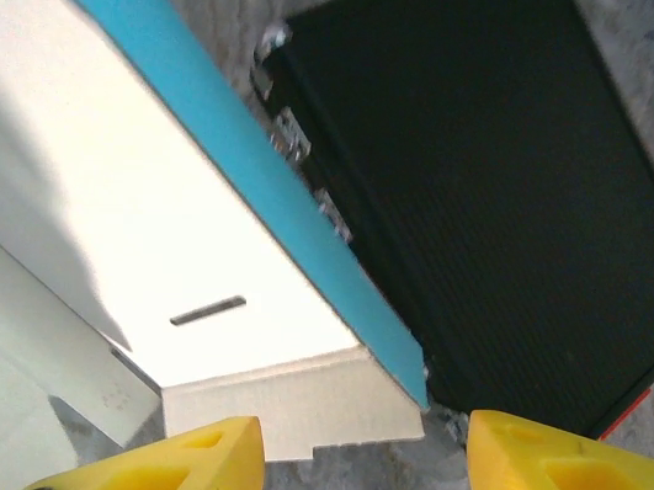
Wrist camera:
1. is the short dark slit more right than the gripper fingers
No.
2. how much do we shift the wrist sideways to center the fingers on the box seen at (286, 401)
Measure in millimeters.
27mm left.
3. gripper pushed 100mm where it points... still short of the short dark slit?
No.
4. In 3D, how far are the fingertips from the black case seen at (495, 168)? Measure in millimeters.
Around 214mm.
5. Along the approach direction, how far must the gripper still advance to reach the box? Measure in millimeters.
Around 58mm.
